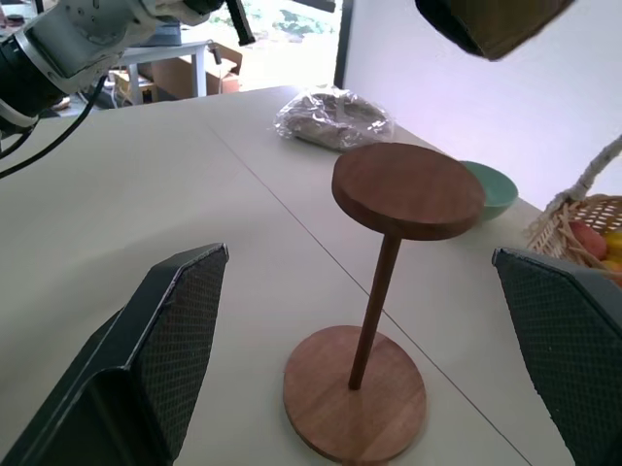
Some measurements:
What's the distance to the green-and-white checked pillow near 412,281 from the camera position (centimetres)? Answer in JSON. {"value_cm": null}
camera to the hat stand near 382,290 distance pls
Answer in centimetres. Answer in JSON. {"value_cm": 27.8}
